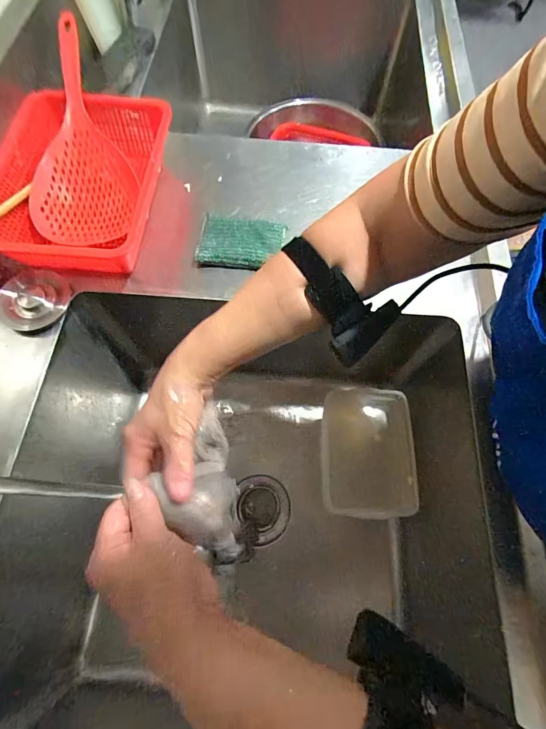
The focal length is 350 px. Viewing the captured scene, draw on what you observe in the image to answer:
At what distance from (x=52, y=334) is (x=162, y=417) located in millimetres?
251

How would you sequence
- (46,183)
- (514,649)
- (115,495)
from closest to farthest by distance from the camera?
1. (115,495)
2. (514,649)
3. (46,183)

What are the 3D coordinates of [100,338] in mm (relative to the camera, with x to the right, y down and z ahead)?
(-273, -42, 564)

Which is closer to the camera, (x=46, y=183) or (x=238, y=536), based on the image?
(x=46, y=183)

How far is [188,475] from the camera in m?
0.289

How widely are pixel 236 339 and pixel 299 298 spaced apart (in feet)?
0.211

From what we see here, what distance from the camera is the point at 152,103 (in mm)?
484

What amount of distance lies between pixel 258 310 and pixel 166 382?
0.330ft

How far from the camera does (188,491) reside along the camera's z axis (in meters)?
0.284

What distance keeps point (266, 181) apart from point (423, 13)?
0.626 m

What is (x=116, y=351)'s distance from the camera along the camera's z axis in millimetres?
599

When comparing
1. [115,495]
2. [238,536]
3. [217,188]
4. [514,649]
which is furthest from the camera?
[238,536]

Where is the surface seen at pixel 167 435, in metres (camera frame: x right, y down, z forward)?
(-0.087, 0.059, 0.296)

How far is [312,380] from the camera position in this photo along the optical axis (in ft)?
2.274

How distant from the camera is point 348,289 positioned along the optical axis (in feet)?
0.960

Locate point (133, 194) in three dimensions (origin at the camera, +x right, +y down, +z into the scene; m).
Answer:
(-0.196, -0.238, 0.496)

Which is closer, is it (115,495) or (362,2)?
(115,495)

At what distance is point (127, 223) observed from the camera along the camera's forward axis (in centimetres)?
49.1

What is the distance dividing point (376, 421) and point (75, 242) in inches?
20.70

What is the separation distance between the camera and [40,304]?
0.447m

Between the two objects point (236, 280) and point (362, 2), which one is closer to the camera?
point (236, 280)

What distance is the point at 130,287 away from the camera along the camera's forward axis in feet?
1.523

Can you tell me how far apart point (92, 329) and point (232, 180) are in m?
0.315
